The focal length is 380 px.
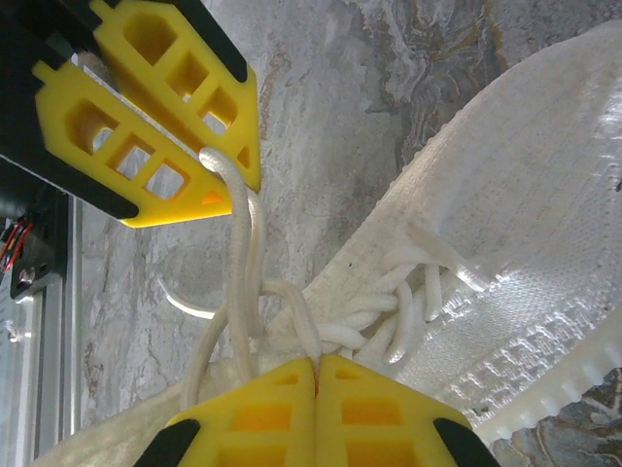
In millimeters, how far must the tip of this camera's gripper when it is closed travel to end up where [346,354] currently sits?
20

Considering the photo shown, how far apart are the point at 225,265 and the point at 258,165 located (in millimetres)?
111

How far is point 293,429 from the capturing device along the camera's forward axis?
2.40 inches

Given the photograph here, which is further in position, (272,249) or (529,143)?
(272,249)

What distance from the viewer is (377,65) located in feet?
0.665

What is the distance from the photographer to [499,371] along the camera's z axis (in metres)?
0.112

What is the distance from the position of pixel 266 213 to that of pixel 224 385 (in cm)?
11.7

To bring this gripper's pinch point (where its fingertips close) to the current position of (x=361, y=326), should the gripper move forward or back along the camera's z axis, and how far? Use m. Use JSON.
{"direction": "forward", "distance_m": 0.022}

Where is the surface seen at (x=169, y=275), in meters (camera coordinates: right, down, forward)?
(-0.092, 0.027, 0.244)

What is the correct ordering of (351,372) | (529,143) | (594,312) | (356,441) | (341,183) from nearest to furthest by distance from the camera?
1. (356,441)
2. (351,372)
3. (594,312)
4. (529,143)
5. (341,183)

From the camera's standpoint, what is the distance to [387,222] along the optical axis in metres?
0.131

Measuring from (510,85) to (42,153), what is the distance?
0.463ft

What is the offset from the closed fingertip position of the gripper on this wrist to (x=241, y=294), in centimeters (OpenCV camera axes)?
(-2.2, -1.8, 1.8)

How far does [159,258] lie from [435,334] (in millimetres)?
194

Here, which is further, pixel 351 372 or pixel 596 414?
pixel 596 414

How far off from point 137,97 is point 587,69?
0.140 meters

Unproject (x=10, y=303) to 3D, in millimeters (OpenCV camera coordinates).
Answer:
(-279, 64, 346)

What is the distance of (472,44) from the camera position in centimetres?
17.7

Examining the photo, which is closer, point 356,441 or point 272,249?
point 356,441

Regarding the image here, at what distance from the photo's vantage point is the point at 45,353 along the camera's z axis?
0.972 ft

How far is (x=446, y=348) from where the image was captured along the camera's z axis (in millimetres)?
119

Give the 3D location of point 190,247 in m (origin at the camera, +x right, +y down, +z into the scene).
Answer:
(-0.077, 0.009, 0.240)

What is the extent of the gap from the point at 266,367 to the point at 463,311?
0.205 ft

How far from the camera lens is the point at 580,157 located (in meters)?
0.117

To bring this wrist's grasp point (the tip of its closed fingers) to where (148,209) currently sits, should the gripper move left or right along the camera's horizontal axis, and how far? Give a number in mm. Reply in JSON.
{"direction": "left", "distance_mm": 46}

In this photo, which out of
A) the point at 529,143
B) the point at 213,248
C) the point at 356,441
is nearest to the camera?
the point at 356,441

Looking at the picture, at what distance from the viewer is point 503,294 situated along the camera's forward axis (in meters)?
0.115
